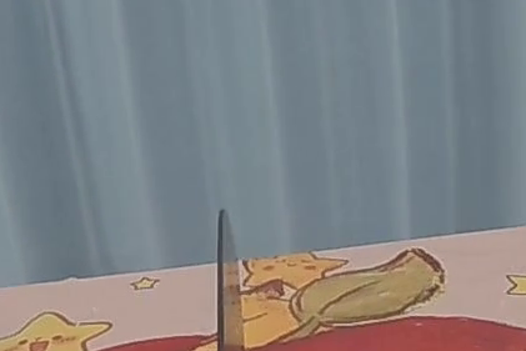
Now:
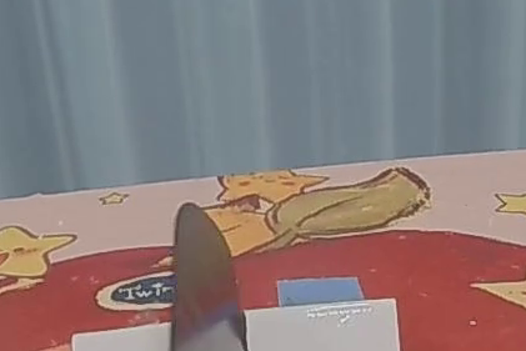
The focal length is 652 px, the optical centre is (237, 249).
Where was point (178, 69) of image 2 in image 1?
[198, 139]
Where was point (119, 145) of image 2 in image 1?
[143, 222]
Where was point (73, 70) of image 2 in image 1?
[96, 141]
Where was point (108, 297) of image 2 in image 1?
out of view
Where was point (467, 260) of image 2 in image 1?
[480, 346]
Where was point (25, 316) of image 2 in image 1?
out of view
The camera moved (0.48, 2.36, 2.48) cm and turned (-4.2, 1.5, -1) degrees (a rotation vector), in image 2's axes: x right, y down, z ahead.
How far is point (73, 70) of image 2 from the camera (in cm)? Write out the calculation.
In image 1: (96, 141)
Lens distortion: too large to triangulate
Depth ≈ 91.3 cm
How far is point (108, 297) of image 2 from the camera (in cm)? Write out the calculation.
In image 1: out of view, so can't triangulate
Depth ≈ 30.9 cm
